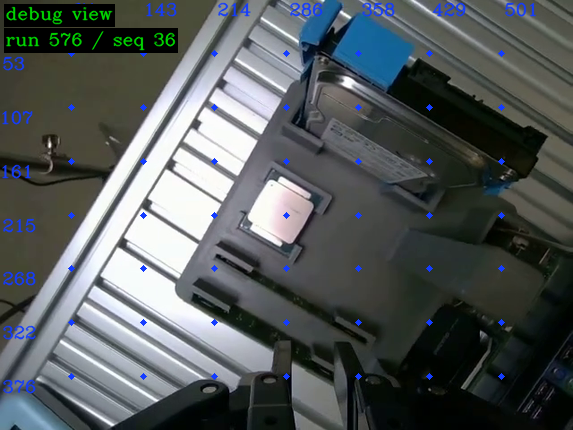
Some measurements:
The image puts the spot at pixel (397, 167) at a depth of 21.1 cm.
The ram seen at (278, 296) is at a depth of 26.6 cm.
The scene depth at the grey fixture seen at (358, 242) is 29.3 cm.
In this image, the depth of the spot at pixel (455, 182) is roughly 18.1 cm.
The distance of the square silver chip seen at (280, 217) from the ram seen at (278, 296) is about 6.1 cm.
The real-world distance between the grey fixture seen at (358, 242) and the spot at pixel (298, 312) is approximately 7.7 cm.
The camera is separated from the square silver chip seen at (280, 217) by 27.9 cm.
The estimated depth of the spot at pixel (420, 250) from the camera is 24.3 cm.
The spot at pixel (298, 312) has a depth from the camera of 29.5 cm.
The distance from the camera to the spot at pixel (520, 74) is 29.4 cm.
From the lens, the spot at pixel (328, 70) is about 14.8 cm away.
